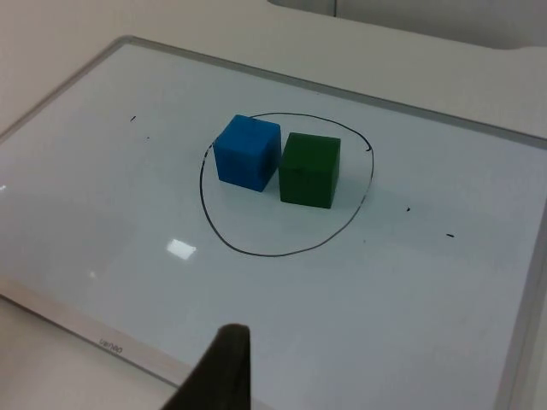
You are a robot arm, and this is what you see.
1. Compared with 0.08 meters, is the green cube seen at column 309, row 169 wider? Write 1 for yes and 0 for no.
0
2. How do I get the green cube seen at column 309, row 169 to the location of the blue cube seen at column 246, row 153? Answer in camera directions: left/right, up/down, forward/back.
left by 0.06 meters; up by 0.02 meters; forward by 0.02 meters
